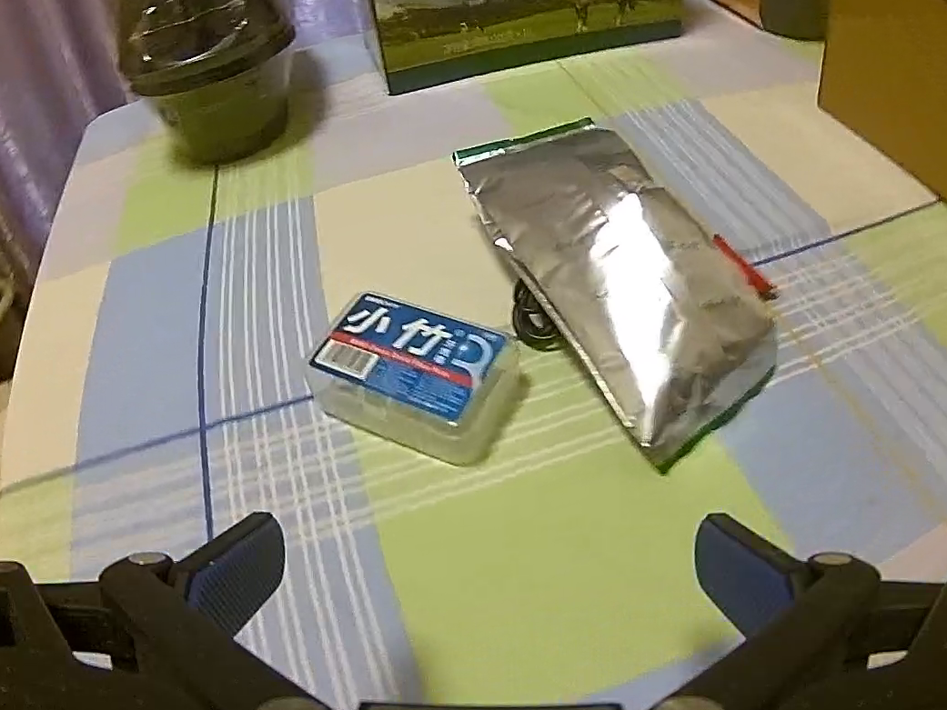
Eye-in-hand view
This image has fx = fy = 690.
Turning the image 90 degrees counterclockwise, in which half would the foil pouch land, bottom or top?
top
Someone sharing the camera's viewpoint is told to glance toward the foil pouch. With 12 o'clock straight ahead, should they glance nearer 9 o'clock or 3 o'clock?
3 o'clock
